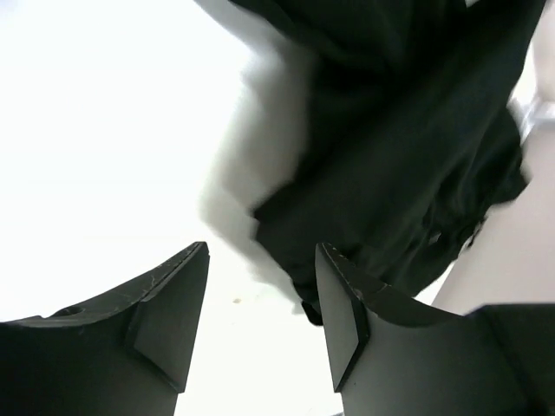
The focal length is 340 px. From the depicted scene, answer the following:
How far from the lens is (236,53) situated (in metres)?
0.223

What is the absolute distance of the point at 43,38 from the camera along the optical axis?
0.522 feet

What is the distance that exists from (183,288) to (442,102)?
239mm

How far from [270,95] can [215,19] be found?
0.213 ft

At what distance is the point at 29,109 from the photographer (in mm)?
166

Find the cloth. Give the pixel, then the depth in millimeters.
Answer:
[399,130], 256 millimeters

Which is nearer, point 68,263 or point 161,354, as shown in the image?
point 161,354

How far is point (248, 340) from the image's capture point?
1.150 ft

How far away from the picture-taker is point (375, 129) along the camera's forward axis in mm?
258

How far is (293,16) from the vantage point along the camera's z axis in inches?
7.87

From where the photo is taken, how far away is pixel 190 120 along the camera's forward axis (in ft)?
0.725

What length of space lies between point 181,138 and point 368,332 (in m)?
0.188

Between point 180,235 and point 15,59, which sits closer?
point 15,59

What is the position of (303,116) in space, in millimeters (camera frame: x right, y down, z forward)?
(19, -80, 281)

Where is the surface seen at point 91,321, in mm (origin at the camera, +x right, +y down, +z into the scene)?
(-34, 20, 61)

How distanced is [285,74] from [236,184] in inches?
3.59

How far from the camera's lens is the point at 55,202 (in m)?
0.188

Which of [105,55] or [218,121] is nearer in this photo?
[105,55]
